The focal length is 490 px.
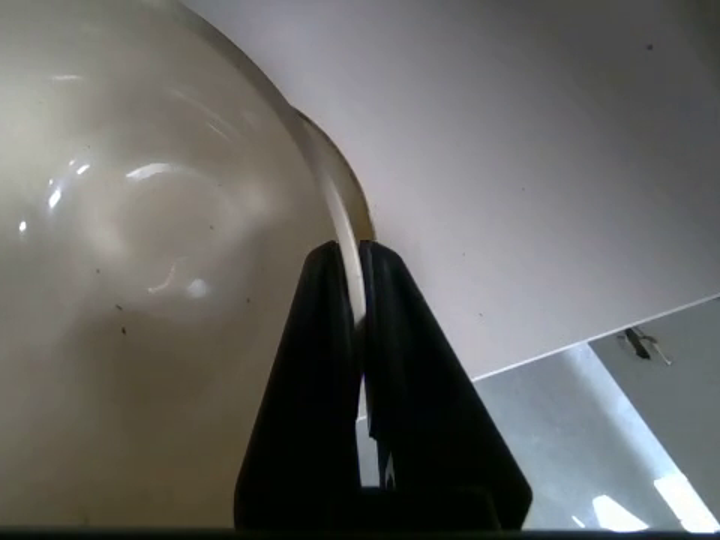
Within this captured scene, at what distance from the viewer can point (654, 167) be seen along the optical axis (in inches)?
7.60

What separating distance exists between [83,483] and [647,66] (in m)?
0.25

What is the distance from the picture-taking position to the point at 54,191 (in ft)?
0.53

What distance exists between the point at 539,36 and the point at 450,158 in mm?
63

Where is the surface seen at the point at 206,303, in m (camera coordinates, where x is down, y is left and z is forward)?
(0.012, 0.054, 0.168)

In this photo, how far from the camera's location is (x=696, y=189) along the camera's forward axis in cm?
18.9

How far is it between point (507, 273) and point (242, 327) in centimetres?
10.3

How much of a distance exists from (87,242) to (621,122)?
20.6 cm

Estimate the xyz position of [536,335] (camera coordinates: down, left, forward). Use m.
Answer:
(0.025, -0.065, 0.190)

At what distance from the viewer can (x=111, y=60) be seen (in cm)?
13.4

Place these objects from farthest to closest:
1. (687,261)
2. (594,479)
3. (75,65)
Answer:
(594,479) → (687,261) → (75,65)

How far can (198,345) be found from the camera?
0.552ft

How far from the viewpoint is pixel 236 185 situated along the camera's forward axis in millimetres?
160

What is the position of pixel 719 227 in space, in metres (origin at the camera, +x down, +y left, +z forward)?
(-0.015, -0.127, 0.185)

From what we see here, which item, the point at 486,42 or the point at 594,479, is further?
the point at 594,479

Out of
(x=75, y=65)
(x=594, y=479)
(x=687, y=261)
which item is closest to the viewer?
(x=75, y=65)

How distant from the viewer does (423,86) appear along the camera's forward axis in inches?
8.43

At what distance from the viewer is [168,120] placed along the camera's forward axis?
0.498ft

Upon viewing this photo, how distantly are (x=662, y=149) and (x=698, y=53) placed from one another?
0.116 ft

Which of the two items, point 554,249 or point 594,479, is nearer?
point 554,249

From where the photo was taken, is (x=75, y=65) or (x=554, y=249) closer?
(x=75, y=65)

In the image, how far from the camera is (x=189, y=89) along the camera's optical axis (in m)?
0.14

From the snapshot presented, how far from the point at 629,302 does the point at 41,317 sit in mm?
210
